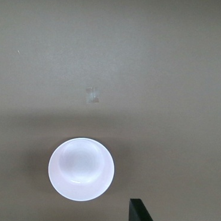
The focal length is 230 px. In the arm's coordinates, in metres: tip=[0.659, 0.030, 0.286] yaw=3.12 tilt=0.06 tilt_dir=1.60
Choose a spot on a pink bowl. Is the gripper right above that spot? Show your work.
Pink bowl: at (81, 169)
Going straight down, the gripper lands at: (70, 124)
Gap right in the picture ≈ 0.020 m
Gap up in the picture ≈ -0.090 m
Picture right, in the arm's axes = (cos(yaw), sin(yaw)) = (cos(3.12), sin(3.12)) = (-1.000, 0.022)
Picture up, in the arm's axes = (-sin(yaw), cos(yaw)) = (-0.022, -1.000)
Move = gap right · picture right + gap up · picture up = 0.020 · (-1.000, 0.022) + (-0.090) · (-0.022, -1.000) = (-0.018, 0.090) m
Target = tip + move = (0.659, 0.030) + (-0.018, 0.090) = (0.641, 0.120) m
Length of the move = √((-0.018)² + 0.090²) = 0.092 m
Lined up (within 0.02 m)? 0.092 ≥ 0.02, so no
